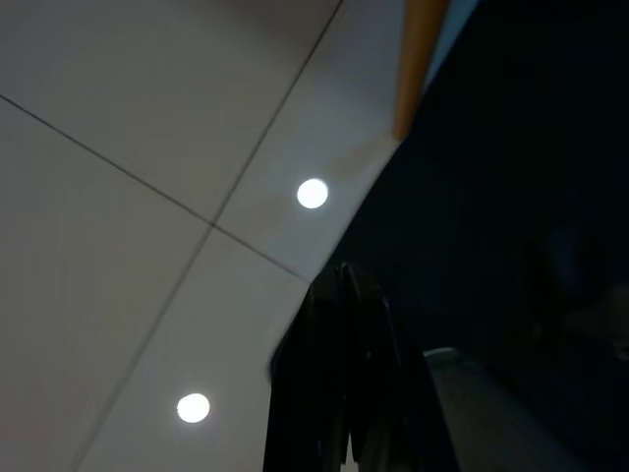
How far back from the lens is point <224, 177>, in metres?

0.677 metres from the camera.

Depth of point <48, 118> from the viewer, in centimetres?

It's 72.9 centimetres away.

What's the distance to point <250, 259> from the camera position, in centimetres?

67.2 centimetres or so.

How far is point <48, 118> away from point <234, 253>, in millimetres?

approx 435 millimetres

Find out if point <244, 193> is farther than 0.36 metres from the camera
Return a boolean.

true

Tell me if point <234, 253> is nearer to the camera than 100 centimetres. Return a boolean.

true

